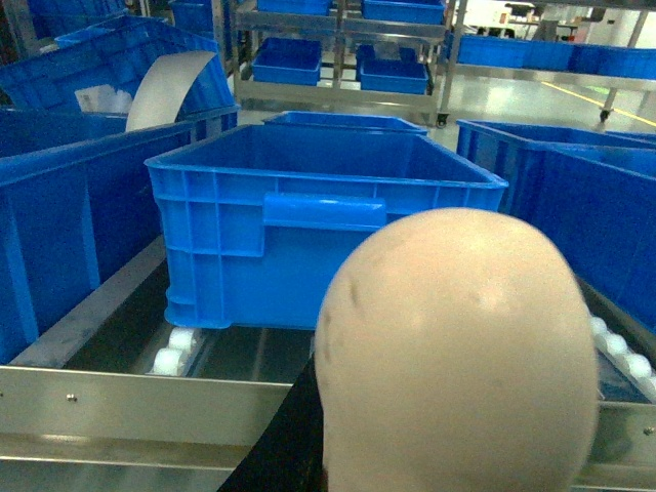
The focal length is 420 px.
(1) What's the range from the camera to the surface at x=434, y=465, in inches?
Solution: Roughly 2.7 in from the viewpoint.
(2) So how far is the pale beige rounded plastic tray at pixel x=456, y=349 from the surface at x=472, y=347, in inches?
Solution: Estimated: 0.1 in.
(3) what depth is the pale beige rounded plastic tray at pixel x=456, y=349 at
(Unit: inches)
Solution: The depth is 2.6 in.
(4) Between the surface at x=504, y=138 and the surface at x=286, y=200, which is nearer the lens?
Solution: The surface at x=286, y=200, by the look of it.
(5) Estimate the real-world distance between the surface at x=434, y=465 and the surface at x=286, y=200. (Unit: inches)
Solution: 11.1 in or so.
